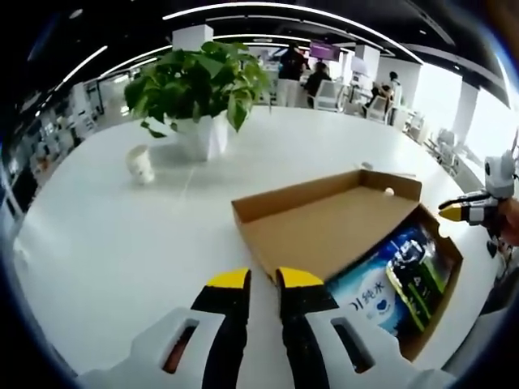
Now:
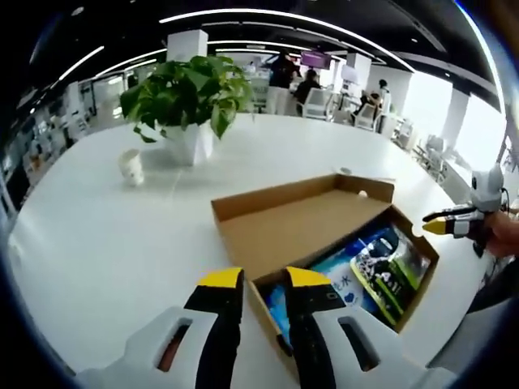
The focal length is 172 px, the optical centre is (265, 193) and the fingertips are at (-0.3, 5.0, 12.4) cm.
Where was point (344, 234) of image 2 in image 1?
[377, 237]
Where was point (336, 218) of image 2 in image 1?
[367, 219]
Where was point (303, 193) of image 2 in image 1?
[328, 190]
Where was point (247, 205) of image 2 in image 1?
[270, 204]
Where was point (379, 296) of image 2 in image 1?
[411, 302]
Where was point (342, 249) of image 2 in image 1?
[375, 253]
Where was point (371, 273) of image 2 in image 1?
[403, 278]
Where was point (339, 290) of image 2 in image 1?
[372, 298]
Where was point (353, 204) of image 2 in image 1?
[381, 203]
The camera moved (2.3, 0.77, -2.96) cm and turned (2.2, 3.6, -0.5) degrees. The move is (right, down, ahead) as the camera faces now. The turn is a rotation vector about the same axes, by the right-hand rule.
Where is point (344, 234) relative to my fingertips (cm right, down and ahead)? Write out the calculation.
Match in image 1: (377, 237)
Lens distortion: too large to triangulate
Estimated depth ~ 20.4 cm
Right of the camera ~ 10.3 cm
Down from the camera ~ 5.3 cm
Offset = (right, down, depth) - fingertips = (10.3, 5.3, 20.4) - (-0.3, 5.0, 12.4) = (10.6, 0.3, 8.0) cm
If I closed now, would that point be between the fingertips? no
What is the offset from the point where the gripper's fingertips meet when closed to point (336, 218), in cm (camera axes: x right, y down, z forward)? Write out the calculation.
Match in image 1: (367, 219)
Lens distortion: too large to triangulate
Estimated depth ~ 25.3 cm
Right of the camera ~ 11.1 cm
Down from the camera ~ 3.8 cm
Offset = (right, down, depth) - fingertips = (11.1, 3.8, 25.3) - (-0.3, 5.0, 12.4) = (11.4, -1.2, 12.9) cm
If I closed now, would that point be between the fingertips? no
